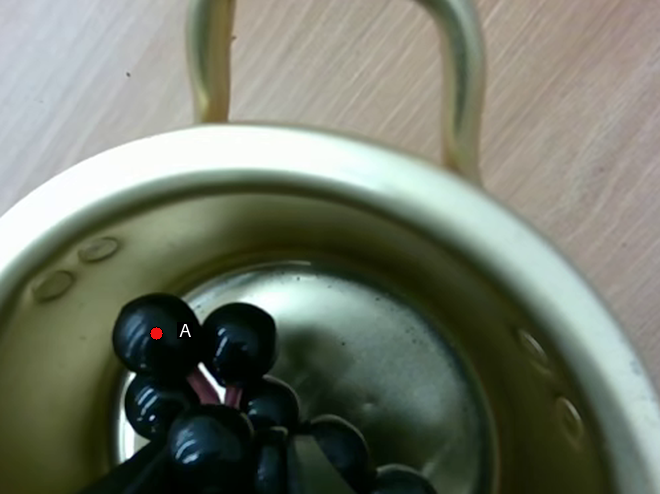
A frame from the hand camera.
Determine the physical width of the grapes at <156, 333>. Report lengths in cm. About 2.0 centimeters, judging by the image.
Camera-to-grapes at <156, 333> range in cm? Approximately 11.6 centimeters.
